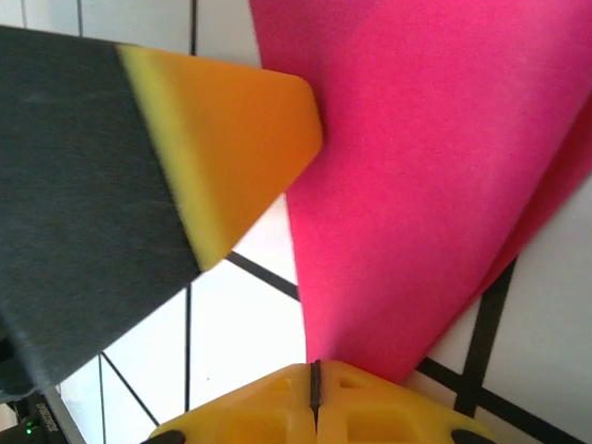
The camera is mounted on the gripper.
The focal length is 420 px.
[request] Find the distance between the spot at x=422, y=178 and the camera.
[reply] 7.4 cm
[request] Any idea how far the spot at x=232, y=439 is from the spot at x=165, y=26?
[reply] 12.4 cm
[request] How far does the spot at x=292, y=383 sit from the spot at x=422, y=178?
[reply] 4.5 cm
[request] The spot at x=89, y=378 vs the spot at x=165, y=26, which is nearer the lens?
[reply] the spot at x=165, y=26
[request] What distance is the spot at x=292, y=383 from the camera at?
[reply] 7.9 cm
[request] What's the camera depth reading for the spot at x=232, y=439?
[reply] 6.9 cm
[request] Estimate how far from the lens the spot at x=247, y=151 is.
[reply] 7.2 cm
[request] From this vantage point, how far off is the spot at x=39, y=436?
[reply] 35.4 cm
